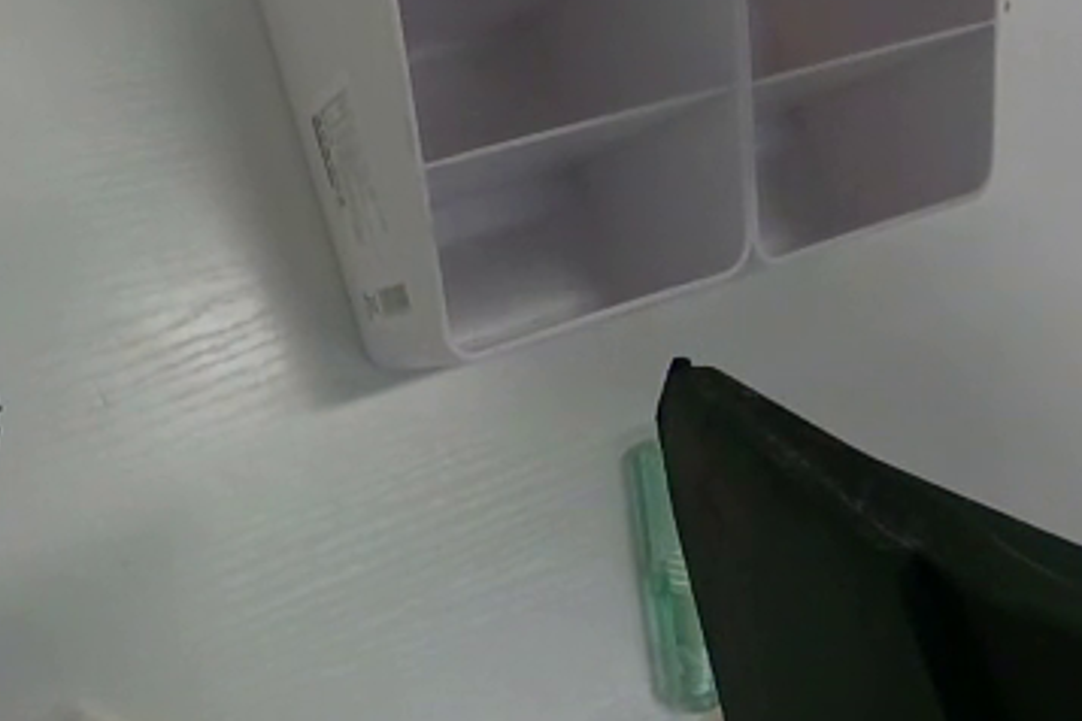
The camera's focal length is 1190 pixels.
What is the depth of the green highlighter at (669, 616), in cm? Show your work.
True size ≈ 8.2 cm
Edges: (633, 452), (690, 709)
Size in pixels = √((690 − 633)² + (709 − 452)²) = 263 px
Depth = focal length × true size / size in pixels = 1190 × 8.2 / 263 = 37.1 cm
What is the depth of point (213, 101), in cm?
36.1
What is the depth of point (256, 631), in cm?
33.8
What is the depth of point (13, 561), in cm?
32.2
